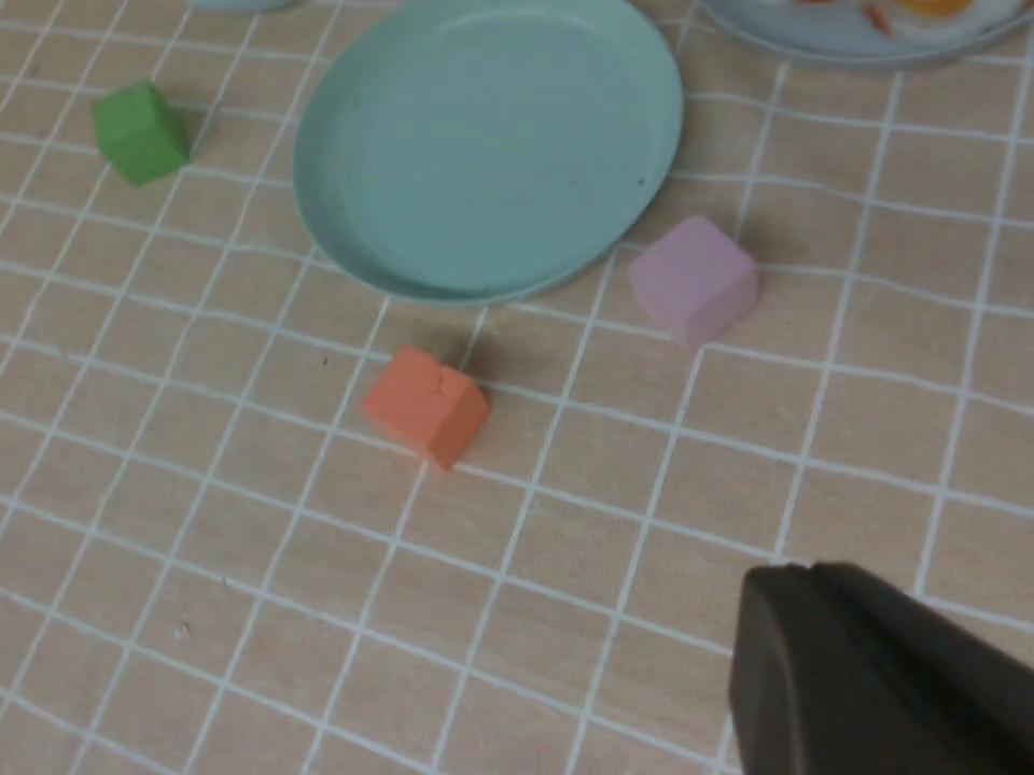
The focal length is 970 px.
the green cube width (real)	0.046 m
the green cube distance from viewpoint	0.502 m
